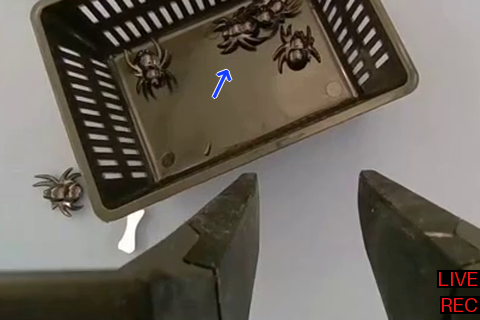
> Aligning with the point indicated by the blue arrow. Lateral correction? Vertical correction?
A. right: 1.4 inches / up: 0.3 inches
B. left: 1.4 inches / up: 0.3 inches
B. left: 1.4 inches / up: 0.3 inches
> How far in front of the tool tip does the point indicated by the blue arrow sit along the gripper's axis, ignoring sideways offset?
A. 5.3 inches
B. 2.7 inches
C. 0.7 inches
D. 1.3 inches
A. 5.3 inches
